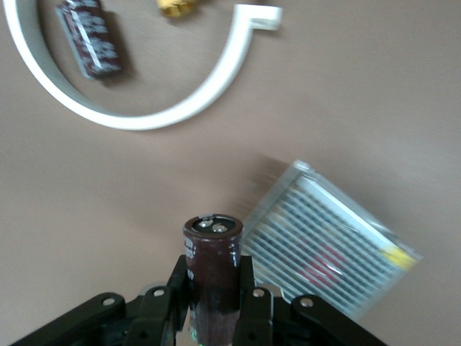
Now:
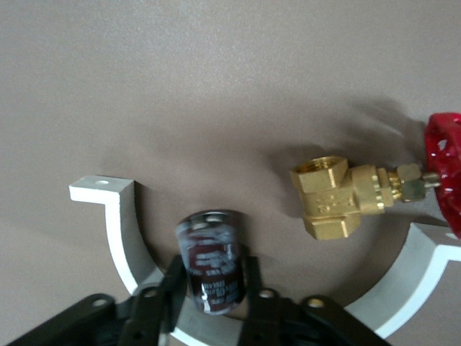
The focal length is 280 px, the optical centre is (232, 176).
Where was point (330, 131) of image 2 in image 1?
out of view
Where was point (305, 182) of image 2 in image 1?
out of view
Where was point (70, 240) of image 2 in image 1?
out of view
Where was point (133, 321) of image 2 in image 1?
on the gripper
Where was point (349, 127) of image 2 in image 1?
out of view
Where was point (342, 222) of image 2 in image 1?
out of view
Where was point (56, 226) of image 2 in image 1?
out of view
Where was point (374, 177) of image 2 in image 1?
out of view
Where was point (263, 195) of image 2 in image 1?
out of view
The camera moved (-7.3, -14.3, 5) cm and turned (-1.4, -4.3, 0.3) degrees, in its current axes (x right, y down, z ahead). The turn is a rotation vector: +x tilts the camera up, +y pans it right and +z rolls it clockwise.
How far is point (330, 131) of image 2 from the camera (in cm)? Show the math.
Same point in image 1: out of view, so can't triangulate
Estimated depth ~ 13.8 cm
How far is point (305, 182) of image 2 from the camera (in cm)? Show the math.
Same point in image 1: out of view, so can't triangulate
Estimated depth ~ 12.5 cm
